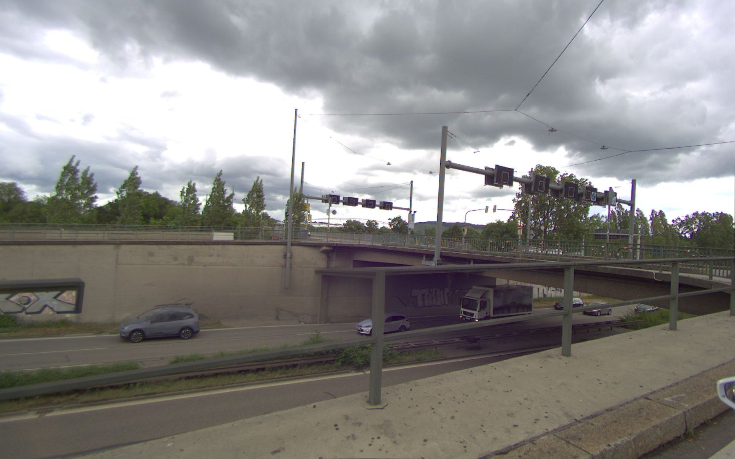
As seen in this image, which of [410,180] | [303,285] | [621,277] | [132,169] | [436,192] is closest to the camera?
[621,277]

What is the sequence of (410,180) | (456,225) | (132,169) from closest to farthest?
(132,169)
(410,180)
(456,225)

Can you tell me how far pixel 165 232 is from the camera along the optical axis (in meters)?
35.3

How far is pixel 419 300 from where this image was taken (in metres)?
42.3

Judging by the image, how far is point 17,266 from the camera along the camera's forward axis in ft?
83.0

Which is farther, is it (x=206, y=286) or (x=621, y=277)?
(x=206, y=286)

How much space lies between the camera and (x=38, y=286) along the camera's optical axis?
25800 millimetres

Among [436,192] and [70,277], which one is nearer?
[436,192]

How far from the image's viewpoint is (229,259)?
1264 inches

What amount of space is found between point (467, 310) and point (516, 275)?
1627 centimetres

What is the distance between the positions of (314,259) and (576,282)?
23.4 meters

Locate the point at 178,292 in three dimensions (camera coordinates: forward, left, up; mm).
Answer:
(30125, 15325, -4633)

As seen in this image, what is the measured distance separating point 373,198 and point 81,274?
128ft

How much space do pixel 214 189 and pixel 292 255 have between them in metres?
19.0

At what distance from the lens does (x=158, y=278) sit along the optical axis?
29.4 meters

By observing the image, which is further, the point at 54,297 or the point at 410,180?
the point at 410,180

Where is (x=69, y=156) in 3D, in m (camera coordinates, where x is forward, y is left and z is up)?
(35.82, 28.60, 6.93)

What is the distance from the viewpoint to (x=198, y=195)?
42262 millimetres

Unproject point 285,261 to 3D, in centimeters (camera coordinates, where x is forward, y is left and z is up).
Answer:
(3435, 779, -253)

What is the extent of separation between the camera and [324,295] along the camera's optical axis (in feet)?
120

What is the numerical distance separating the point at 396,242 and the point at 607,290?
18081 mm

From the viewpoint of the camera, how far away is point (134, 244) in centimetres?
2864

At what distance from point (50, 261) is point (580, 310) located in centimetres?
5161
